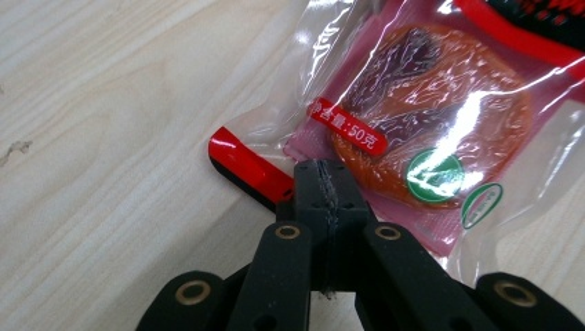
What distance separates the red-edged snack packet at 414,130 from the table at 104,104?
1: 0.118 meters 2: 0.057 meters
1

What's the camera depth reading for the red-edged snack packet at 414,130?
1: 0.100 meters 2: 0.197 meters
1

Next: the table at 104,104 or point 486,159, which is closer to the camera?
1: the table at 104,104 2: point 486,159
2

